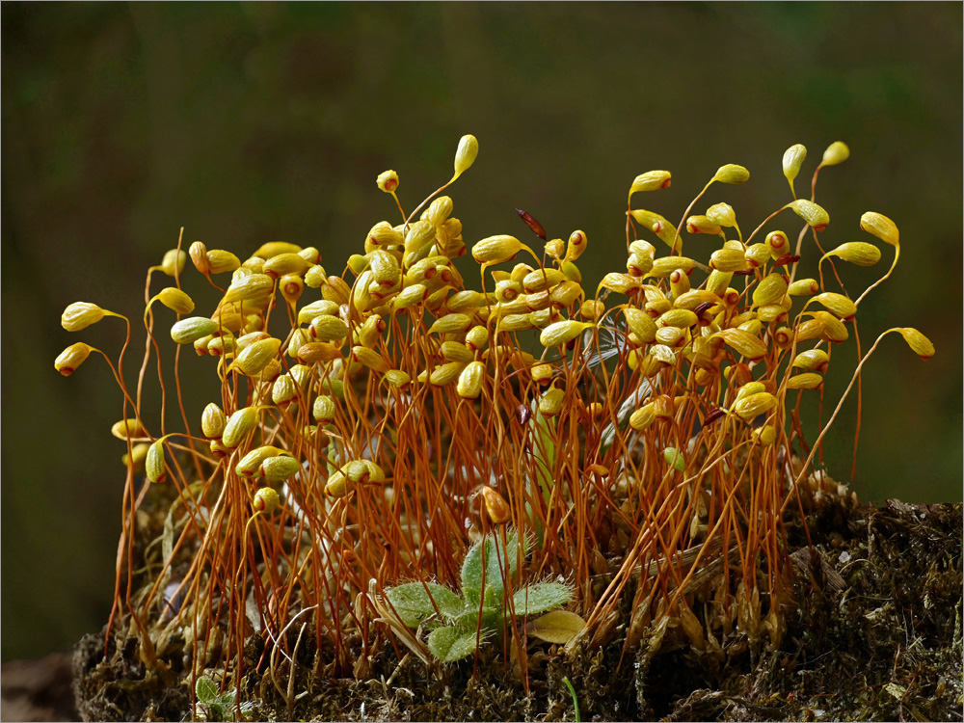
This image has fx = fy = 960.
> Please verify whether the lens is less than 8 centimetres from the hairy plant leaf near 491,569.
yes
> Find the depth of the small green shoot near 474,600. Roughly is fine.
5 centimetres
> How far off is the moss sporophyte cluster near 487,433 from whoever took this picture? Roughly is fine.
5 centimetres
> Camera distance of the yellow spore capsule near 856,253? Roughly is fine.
5 centimetres
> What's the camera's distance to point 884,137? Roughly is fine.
6 centimetres
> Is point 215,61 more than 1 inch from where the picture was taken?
yes
